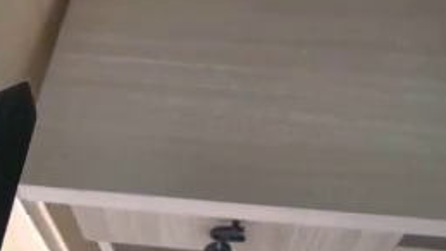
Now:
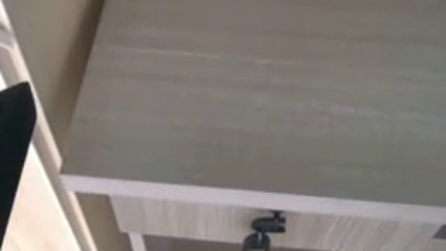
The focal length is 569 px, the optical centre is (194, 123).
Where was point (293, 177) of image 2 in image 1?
[249, 186]
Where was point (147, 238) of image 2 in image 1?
[116, 246]
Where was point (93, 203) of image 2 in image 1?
[63, 210]
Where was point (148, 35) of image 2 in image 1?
[110, 42]
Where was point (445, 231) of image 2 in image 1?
[407, 240]
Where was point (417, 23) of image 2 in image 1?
[382, 28]
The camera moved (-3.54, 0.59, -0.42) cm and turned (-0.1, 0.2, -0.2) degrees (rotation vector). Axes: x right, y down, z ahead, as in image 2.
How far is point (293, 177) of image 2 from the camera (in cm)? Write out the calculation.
Match in image 1: (249, 186)
Lens distortion: small
Corrected for the turn = (249, 186) rotated by (0.1, -0.2, 0.2) degrees = (247, 185)
Parallax in x = 247 - 293 = -46 px
Pixels from centre = 247 - 194 = 53 px
Depth = (focal length · move right - pixels from centre · move ahead) / parallax = (569 · (-3.54) - 53 · (-0.42)) / (-46) = (-2014.26 - (-22.26)) / (-46) = -1992 / (-46) = 43.3 cm
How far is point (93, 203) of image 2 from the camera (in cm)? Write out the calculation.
Match in image 1: (63, 210)
Lens distortion: small
Corrected for the turn = (63, 210) rotated by (0.1, -0.2, 0.2) degrees = (61, 209)
Parallax in x = 61 - 93 = -32 px
Pixels from centre = 61 - 194 = -133 px
Depth = (focal length · move right - pixels from centre · move ahead) / parallax = (569 · (-3.54) - (-133) · (-0.42)) / (-32) = (-2014.26 - 55.86) / (-32) = -2070.12 / (-32) = 64.7 cm
